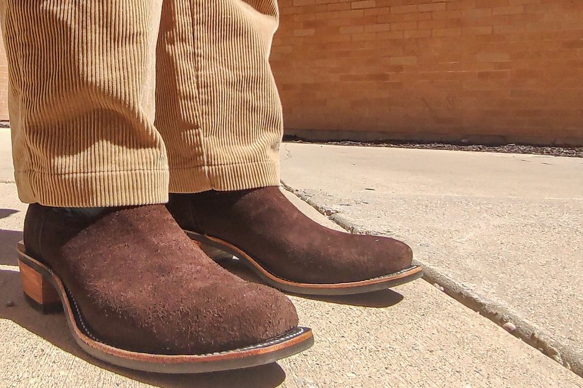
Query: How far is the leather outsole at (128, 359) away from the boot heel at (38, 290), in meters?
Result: About 0.173 m.
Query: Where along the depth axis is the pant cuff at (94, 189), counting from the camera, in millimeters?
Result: 637 mm.
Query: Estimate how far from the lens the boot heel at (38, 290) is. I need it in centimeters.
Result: Around 69.9 cm.
